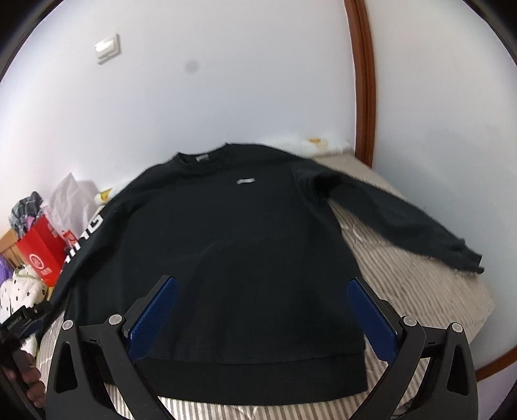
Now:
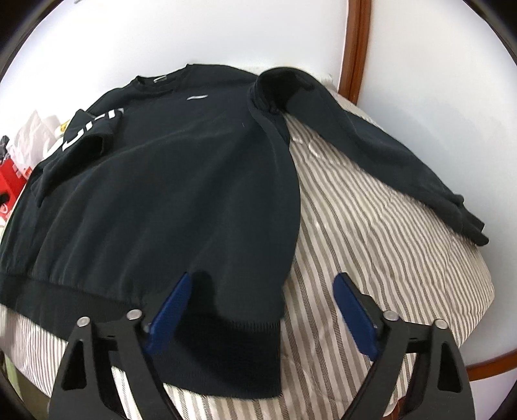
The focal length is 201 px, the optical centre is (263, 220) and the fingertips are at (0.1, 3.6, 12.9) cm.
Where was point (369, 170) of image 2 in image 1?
[396, 242]
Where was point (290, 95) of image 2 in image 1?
[334, 186]
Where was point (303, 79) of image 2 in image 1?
[347, 180]
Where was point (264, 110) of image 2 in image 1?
[315, 203]
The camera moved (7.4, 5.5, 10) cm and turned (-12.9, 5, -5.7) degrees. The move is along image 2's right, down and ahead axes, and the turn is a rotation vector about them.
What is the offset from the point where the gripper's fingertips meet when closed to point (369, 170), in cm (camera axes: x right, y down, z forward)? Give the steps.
Match in image 1: (396, 242)
Lens distortion: too large to triangulate
Depth ~ 21.9 cm
Right of the camera ~ 13.2 cm
Down from the camera ~ -6.2 cm
From the fingertips = (right, down, depth) - fingertips = (13.2, -6.2, 21.9) - (0.1, 3.6, 12.9) = (13.1, -9.8, 9.0) cm
Between the fingers? no
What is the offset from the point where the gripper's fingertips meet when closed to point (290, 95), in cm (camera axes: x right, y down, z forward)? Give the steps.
Match in image 1: (334, 186)
Lens distortion: too large to triangulate
Depth ~ 25.6 cm
Right of the camera ~ 4.2 cm
Down from the camera ~ -18.8 cm
From the fingertips = (right, down, depth) - fingertips = (4.2, -18.8, 25.6) - (0.1, 3.6, 12.9) = (4.1, -22.4, 12.7) cm
Between the fingers? no
